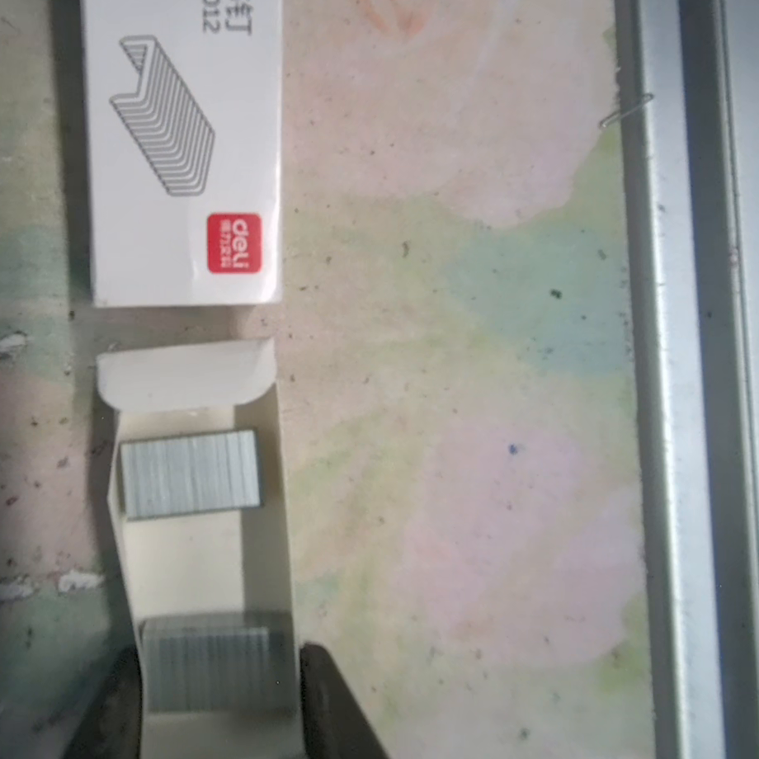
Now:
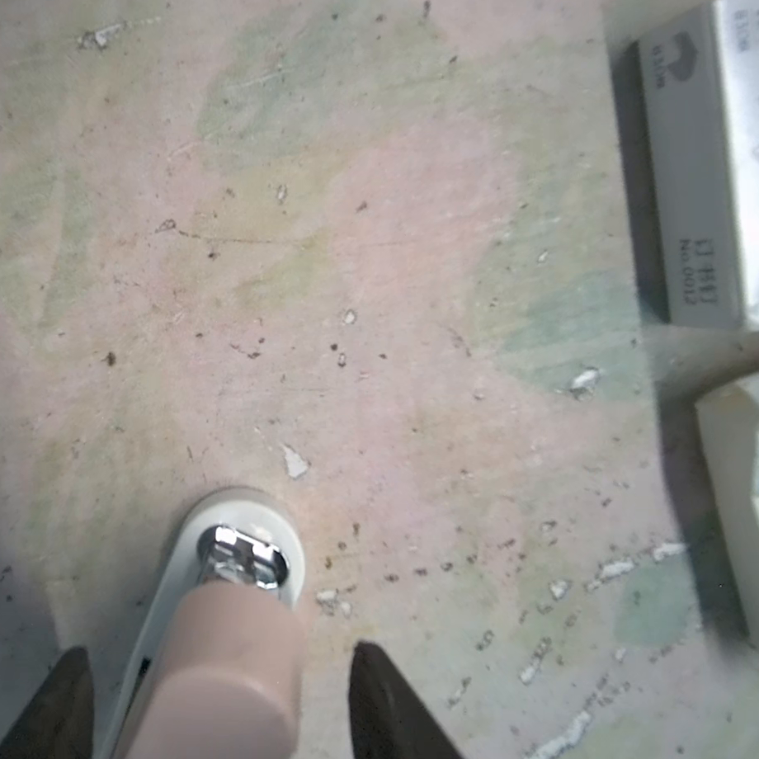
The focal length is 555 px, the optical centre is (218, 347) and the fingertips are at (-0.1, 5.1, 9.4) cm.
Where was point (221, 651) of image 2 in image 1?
out of view
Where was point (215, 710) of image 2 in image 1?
out of view
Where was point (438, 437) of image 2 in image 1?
out of view
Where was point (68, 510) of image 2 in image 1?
out of view
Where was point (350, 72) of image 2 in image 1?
out of view
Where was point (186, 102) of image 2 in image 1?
out of view
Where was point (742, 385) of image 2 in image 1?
[98, 361]
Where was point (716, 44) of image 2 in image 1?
out of view
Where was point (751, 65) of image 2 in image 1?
[114, 3]
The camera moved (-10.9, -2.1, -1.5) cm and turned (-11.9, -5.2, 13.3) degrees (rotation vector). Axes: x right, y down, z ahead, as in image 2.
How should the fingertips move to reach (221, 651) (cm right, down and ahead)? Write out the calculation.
Same point in image 1: out of view, so can't triangulate
Estimated depth: about 8.0 cm
Right of the camera: about 0.0 cm
Down from the camera: about 4.1 cm
From the fingertips = (right, down, depth) - fingertips = (0.0, 4.1, 8.0) - (-0.1, 5.1, 9.4) = (0.1, -1.0, -1.4) cm
Is that point where the fingertips would close? maybe
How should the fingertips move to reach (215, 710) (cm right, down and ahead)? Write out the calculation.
Same point in image 1: out of view, so can't triangulate
Estimated depth: about 7.8 cm
Right of the camera: about 0.0 cm
Down from the camera: about 4.8 cm
From the fingertips = (right, down, depth) - fingertips = (0.0, 4.8, 7.8) - (-0.1, 5.1, 9.4) = (0.1, -0.3, -1.6) cm
Is that point where the fingertips would close? yes
